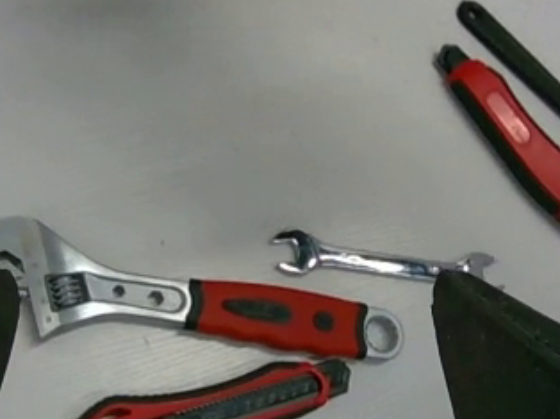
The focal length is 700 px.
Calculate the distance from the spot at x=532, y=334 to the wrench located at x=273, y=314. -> My estimate is 0.292 meters.
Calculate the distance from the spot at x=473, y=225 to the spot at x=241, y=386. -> My estimate is 0.197 meters.
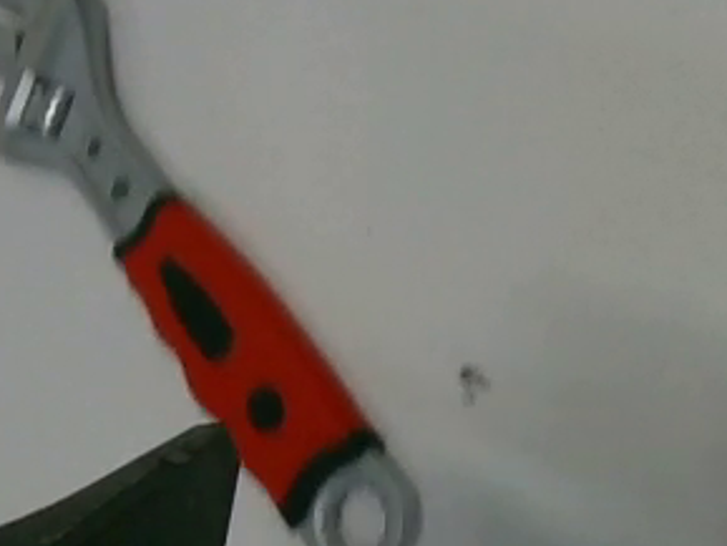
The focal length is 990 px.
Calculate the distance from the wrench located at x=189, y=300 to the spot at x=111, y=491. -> My estimate is 0.172 meters.
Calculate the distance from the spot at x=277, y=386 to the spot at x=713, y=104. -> My estimate is 0.134 meters.
